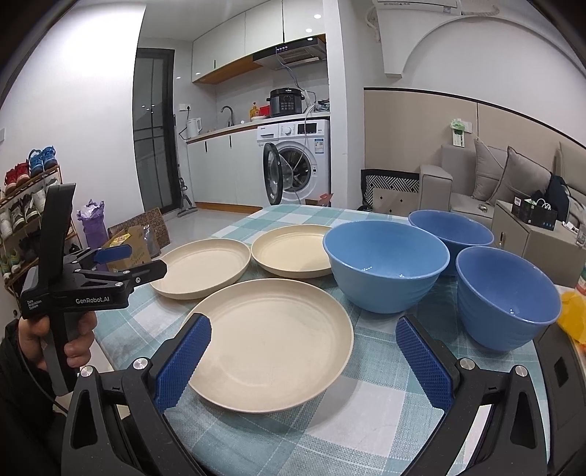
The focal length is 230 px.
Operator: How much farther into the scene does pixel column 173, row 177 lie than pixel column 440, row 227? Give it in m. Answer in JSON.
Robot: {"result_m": 1.806}
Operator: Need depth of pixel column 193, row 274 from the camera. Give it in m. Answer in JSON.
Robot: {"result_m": 0.376}
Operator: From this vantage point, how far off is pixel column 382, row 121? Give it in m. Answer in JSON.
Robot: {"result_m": 1.628}
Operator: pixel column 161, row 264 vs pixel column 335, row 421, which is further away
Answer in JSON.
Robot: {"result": "pixel column 161, row 264"}
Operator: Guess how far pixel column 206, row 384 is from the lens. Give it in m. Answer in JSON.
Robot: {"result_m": 0.173}
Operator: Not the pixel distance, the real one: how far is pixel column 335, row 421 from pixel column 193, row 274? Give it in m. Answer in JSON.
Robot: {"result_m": 0.337}
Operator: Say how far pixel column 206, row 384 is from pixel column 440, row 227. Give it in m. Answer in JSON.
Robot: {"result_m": 0.463}
